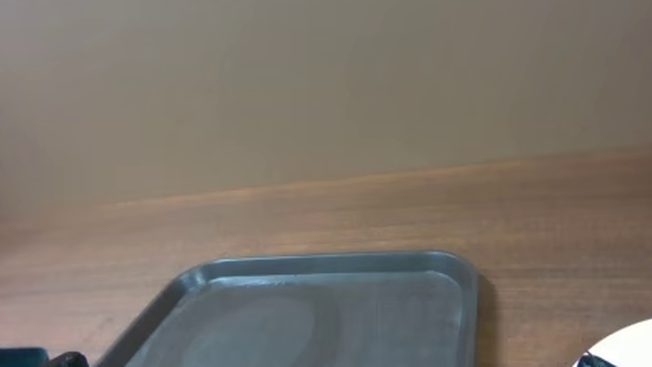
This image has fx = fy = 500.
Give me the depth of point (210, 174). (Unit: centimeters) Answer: 73.0
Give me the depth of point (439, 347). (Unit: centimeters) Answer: 34.7
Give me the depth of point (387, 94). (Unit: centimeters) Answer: 60.0
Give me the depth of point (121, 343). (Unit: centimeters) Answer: 42.7
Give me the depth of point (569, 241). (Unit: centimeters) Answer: 42.1
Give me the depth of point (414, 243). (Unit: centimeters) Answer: 47.9
